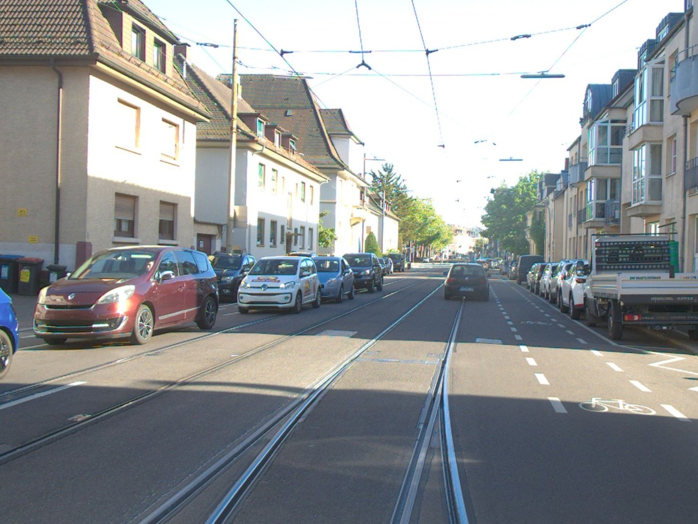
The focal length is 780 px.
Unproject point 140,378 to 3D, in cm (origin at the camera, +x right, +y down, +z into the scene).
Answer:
(-251, 133, 956)

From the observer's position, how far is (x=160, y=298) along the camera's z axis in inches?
539

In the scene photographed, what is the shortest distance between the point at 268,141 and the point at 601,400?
3578 centimetres

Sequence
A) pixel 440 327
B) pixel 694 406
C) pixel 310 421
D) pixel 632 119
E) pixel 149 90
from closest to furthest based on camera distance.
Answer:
pixel 310 421 → pixel 694 406 → pixel 440 327 → pixel 149 90 → pixel 632 119

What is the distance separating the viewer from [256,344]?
1333 centimetres

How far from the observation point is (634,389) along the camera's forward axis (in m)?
9.56

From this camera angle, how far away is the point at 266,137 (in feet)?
160

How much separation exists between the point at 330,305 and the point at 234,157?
48.6ft

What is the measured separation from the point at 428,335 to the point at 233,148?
2316cm

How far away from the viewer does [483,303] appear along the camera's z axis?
27433 mm

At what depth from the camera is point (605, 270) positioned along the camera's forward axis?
18.6 metres

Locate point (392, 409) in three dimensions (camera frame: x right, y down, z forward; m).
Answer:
(0.45, 1.45, 8.00)

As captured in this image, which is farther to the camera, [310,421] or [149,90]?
[149,90]

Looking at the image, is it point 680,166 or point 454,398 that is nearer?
point 454,398

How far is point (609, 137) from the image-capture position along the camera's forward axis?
39.5m

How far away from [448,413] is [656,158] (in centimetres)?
2315

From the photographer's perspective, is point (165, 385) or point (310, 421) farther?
point (165, 385)

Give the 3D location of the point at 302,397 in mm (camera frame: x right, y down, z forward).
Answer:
(-509, 1431, 8648)

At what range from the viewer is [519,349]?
1369 centimetres

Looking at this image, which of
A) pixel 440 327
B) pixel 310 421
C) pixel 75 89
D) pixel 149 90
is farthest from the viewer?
pixel 149 90

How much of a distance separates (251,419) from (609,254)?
13514 mm

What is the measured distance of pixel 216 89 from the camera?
152 ft

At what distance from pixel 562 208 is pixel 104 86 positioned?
151 feet
